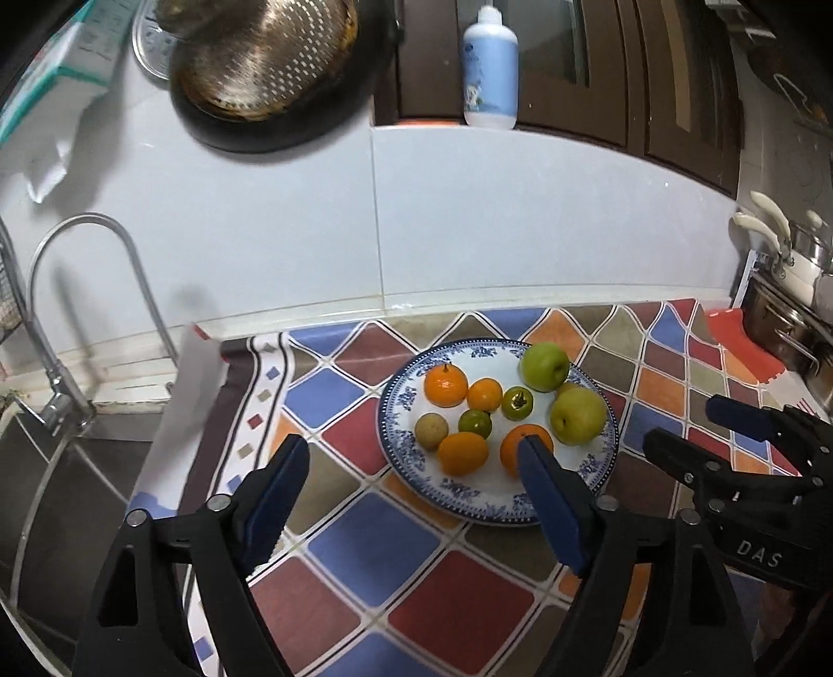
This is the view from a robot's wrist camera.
Sliding the orange fruit at 446,384 over to the blue-and-white plate at 487,494 would move it in the image in this vertical direction: down.
For it to be horizontally centred in the picture, the green apple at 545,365 would have to travel to the left.
The vertical direction in the picture that takes the blue-and-white plate at 487,494 to the green apple is up.
